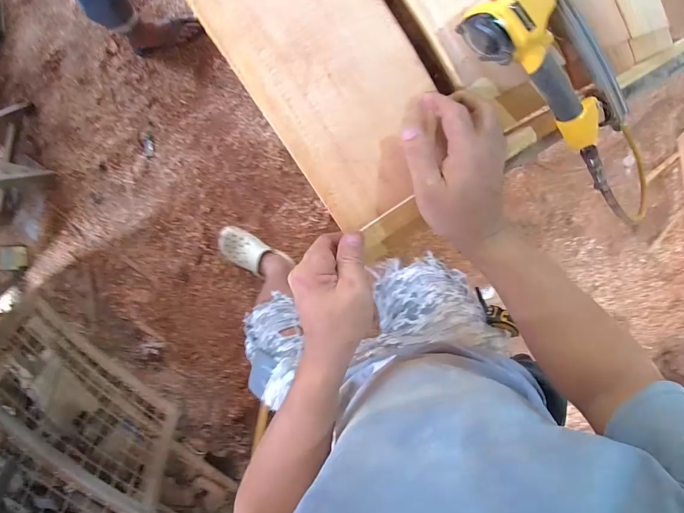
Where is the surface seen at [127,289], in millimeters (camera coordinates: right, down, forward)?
(-785, 99, 1165)

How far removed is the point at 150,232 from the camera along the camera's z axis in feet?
3.629

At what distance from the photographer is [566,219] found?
136.7 cm

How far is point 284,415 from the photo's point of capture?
33.2cm

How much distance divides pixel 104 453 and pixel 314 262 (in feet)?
3.210

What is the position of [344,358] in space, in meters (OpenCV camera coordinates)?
(0.002, 0.095, 0.332)

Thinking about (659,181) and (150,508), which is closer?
(150,508)

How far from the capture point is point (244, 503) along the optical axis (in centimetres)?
31.0

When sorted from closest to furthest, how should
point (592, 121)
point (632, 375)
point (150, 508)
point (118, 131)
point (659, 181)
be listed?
1. point (632, 375)
2. point (592, 121)
3. point (150, 508)
4. point (118, 131)
5. point (659, 181)

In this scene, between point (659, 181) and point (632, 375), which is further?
point (659, 181)

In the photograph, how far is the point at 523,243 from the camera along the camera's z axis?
0.320m

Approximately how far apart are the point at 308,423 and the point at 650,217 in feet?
6.520

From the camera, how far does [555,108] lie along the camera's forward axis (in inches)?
12.63

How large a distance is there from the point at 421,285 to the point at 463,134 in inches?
16.78

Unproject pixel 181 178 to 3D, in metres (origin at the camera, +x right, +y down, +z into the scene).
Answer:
(-0.526, -0.262, 1.096)

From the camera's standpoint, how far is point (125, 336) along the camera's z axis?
1211mm

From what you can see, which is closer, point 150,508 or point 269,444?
point 269,444

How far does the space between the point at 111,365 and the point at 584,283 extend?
2.064 metres

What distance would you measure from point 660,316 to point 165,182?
2610mm

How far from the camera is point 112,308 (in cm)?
117.0

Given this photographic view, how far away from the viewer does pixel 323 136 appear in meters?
0.323

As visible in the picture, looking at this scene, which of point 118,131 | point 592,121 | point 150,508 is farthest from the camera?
point 118,131

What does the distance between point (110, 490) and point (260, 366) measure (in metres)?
0.675
